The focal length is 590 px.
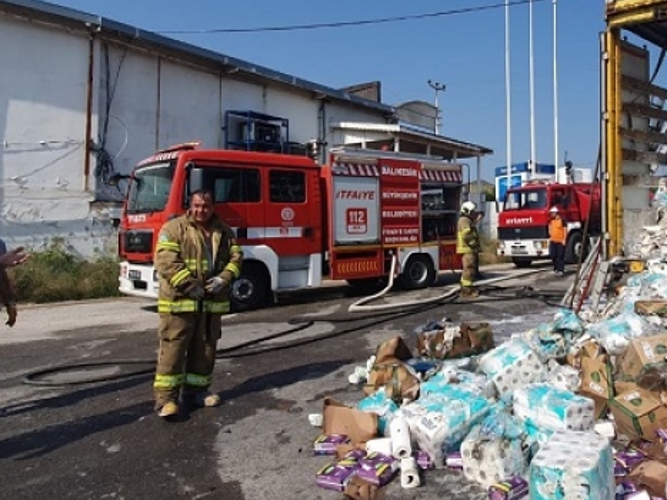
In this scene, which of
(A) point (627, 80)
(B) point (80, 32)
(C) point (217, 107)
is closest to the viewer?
(A) point (627, 80)

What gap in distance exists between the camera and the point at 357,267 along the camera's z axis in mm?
10449

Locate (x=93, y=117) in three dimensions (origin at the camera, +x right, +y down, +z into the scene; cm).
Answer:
(-565, -315, 1452)

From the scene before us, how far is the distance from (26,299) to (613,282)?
10621 mm

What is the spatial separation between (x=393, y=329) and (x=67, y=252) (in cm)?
920

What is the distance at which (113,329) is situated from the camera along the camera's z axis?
846 cm

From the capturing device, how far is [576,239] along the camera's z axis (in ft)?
48.2

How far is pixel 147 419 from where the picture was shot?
4545mm

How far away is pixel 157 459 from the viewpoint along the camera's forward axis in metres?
3.80

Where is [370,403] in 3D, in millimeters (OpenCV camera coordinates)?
(266, 1069, 4114)

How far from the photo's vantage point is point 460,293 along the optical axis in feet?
32.7

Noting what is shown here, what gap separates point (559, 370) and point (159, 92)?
14272mm

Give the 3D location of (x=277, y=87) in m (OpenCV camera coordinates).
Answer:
(-1.74, -5.19, 18.94)

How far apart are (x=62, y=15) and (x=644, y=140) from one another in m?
12.8

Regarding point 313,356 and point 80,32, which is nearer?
point 313,356

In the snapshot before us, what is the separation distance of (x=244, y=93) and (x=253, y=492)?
1619 centimetres

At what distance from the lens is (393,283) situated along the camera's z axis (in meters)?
11.2

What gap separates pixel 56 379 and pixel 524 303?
6.34 meters

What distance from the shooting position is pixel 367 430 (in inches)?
144

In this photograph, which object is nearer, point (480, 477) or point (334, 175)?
point (480, 477)

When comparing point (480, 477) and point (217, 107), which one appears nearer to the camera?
point (480, 477)

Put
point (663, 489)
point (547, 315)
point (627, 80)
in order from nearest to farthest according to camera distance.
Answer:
1. point (663, 489)
2. point (627, 80)
3. point (547, 315)

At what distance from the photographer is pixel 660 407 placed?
3.29 m
